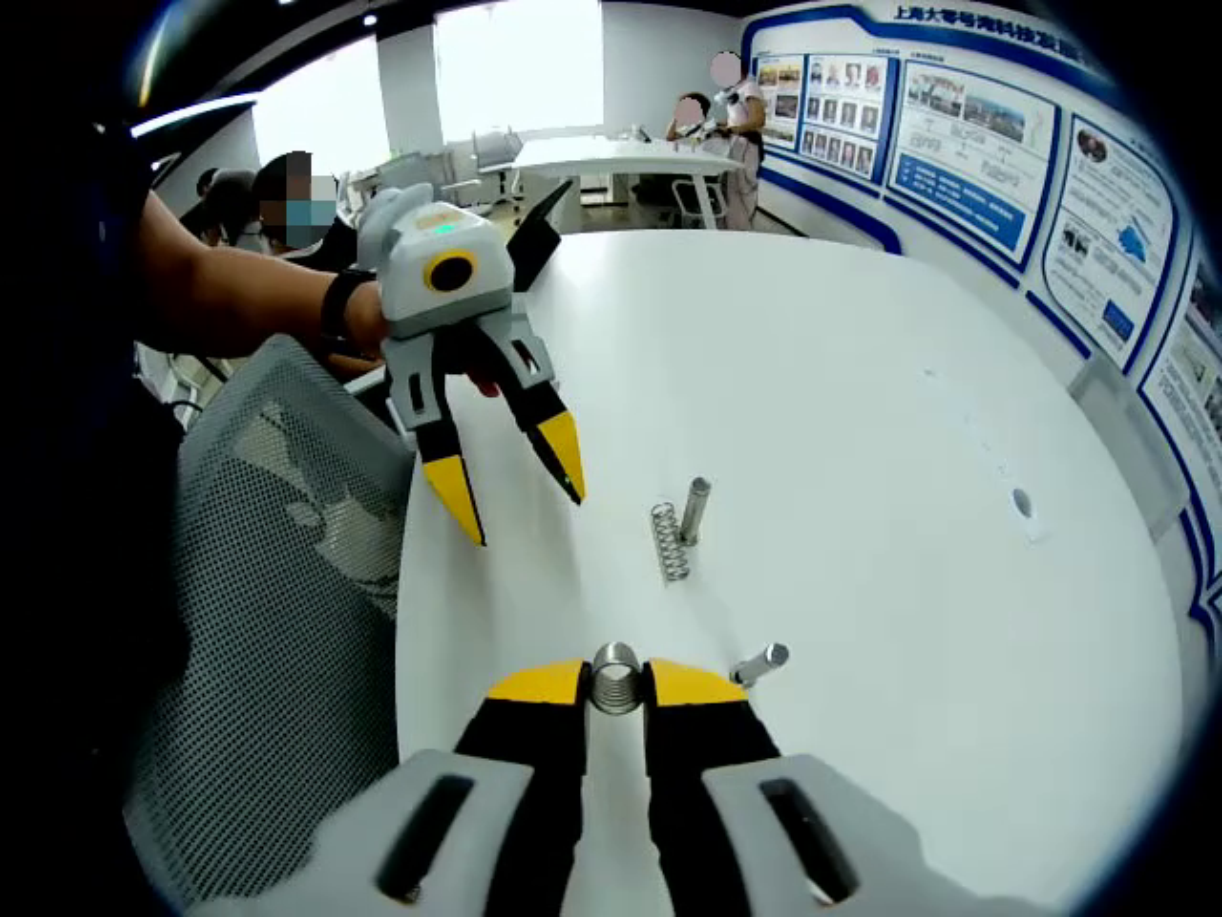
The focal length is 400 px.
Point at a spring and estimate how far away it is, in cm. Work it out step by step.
Pixel: (673, 558)
Edges: (659, 505), (678, 580)
Size in the image = sqrt((678 - 659)^2 + (580 - 505)^2) = 77 px
Physical size ≈ 5.1 cm
Depth = focal length * physical size / size in the image = 400 * 5.1 / 77 = 26.5 cm
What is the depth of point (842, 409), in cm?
34.6
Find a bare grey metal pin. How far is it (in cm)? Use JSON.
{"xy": [774, 658], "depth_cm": 15.9}
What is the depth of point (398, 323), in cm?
18.5
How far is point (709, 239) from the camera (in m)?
0.629
